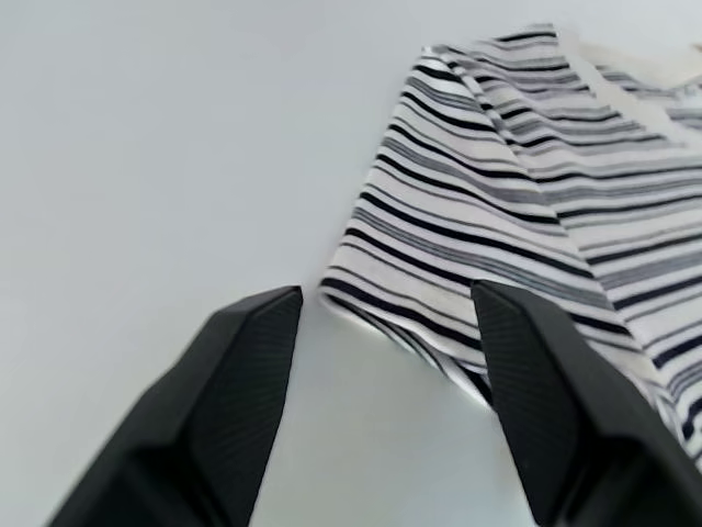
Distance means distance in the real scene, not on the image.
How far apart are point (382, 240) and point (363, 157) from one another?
43 mm

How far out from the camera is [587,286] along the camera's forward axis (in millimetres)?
132

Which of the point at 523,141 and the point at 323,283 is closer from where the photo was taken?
the point at 323,283

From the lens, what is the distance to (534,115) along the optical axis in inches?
6.68

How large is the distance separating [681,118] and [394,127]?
0.575 feet

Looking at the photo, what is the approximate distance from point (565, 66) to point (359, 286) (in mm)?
189

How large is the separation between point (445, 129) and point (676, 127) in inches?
5.49

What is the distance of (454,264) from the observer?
12.7cm

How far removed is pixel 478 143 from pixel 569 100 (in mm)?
73

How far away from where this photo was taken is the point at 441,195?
0.458 feet

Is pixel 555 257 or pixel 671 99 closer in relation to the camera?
pixel 555 257

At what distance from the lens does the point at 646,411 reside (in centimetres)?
5.1

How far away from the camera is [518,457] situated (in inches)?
2.80

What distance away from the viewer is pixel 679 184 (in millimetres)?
167

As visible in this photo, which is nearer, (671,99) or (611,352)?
(611,352)

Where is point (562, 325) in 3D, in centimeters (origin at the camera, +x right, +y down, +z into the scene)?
(3.9, 0.9, 6.6)

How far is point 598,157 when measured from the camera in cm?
16.6

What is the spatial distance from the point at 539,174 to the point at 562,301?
6.5 centimetres

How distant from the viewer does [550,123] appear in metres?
0.170

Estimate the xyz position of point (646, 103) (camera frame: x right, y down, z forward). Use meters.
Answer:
(0.161, -0.101, 0.188)

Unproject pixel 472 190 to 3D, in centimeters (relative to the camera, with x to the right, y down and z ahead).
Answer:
(4.6, -3.9, 14.3)
